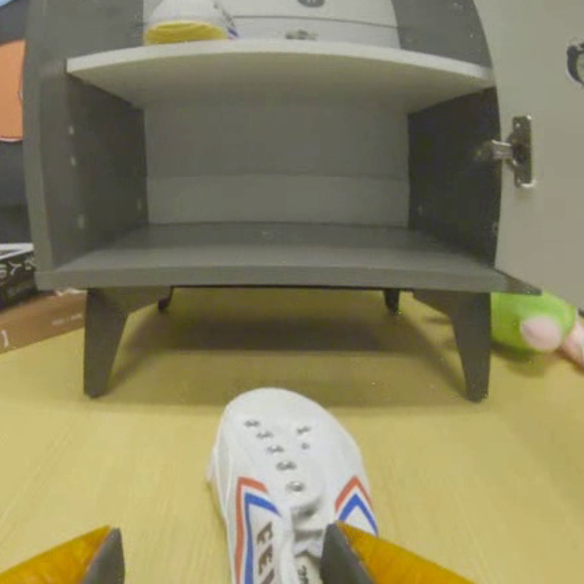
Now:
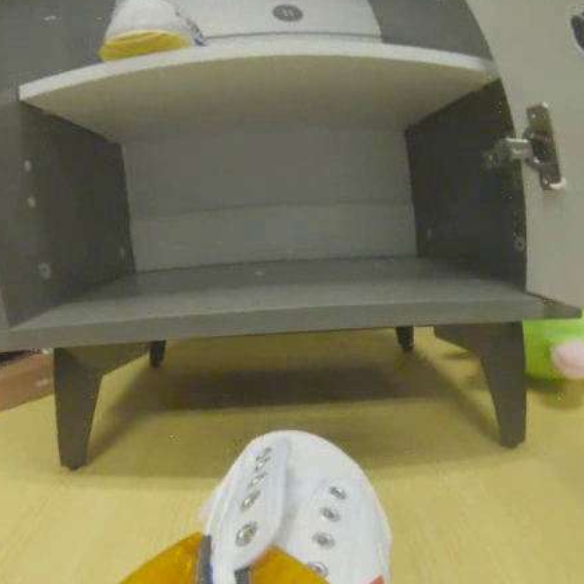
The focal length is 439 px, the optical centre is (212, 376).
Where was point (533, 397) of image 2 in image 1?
[498, 360]
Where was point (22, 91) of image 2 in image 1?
[69, 65]
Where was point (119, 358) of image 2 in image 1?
[141, 300]
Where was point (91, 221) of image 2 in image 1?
[118, 179]
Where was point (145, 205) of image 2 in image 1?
[164, 165]
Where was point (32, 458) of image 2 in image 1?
[49, 390]
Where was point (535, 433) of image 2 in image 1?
[497, 391]
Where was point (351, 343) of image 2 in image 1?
[342, 301]
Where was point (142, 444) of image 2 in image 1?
[154, 377]
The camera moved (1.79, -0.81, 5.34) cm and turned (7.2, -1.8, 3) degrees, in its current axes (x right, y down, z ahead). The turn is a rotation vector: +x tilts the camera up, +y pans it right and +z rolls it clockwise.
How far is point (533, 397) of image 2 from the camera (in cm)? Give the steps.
Match in image 1: (498, 360)
Lens distortion: too large to triangulate
Depth by eye ≈ 35.4 cm
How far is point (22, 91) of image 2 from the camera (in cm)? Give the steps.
Match in image 1: (69, 65)
Lens distortion: too large to triangulate
Depth by eye ≈ 22.5 cm
